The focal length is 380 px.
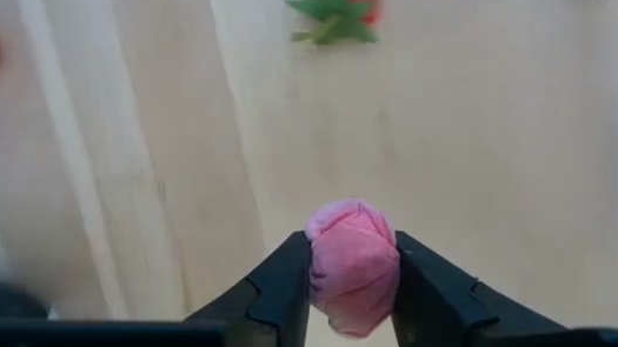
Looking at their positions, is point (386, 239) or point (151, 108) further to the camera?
point (151, 108)

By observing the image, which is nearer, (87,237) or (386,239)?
(386,239)

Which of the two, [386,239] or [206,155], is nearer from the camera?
[386,239]

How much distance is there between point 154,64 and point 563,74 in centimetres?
20.3

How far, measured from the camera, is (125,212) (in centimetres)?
20.1

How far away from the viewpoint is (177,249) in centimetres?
20.2

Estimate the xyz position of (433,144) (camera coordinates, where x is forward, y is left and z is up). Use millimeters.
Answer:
(192, -63, 15)

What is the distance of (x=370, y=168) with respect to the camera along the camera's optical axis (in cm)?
19.5

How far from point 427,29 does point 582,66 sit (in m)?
0.078

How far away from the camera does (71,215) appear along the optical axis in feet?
0.662

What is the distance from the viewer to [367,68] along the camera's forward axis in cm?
18.9

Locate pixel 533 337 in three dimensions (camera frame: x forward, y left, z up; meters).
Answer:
(0.041, -0.025, -0.018)

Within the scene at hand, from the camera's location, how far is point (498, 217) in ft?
0.642

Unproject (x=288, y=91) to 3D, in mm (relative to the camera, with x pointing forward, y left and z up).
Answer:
(192, 10, 41)

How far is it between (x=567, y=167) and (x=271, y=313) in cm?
19.1

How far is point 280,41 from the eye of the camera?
0.620 ft

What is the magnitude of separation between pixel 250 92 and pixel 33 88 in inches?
4.37

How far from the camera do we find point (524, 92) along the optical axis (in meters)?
0.188

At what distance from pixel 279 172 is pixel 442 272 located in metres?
0.130

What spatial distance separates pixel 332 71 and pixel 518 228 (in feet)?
0.413

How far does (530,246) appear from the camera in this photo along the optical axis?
197mm
